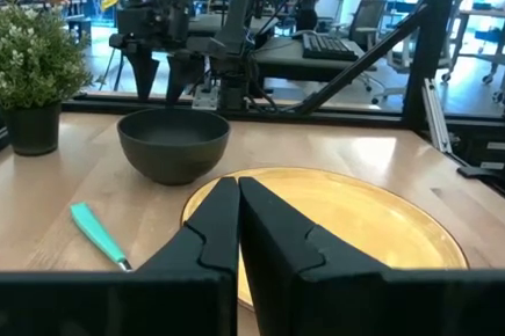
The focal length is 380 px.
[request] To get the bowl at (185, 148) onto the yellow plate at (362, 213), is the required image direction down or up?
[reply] down
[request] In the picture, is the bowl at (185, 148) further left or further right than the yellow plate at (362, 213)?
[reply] left
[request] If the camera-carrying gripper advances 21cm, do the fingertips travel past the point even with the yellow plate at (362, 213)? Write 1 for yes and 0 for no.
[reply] 0
